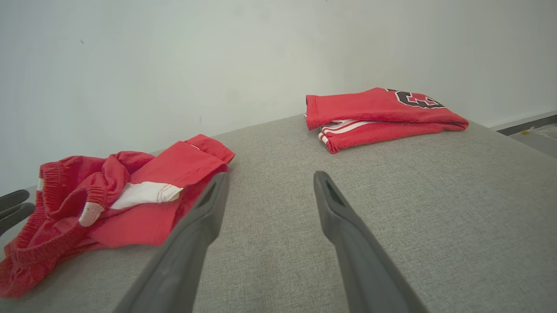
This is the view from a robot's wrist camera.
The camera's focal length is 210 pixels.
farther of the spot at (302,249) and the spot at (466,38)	the spot at (466,38)
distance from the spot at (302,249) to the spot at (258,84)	0.504 m
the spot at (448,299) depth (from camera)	0.136 m
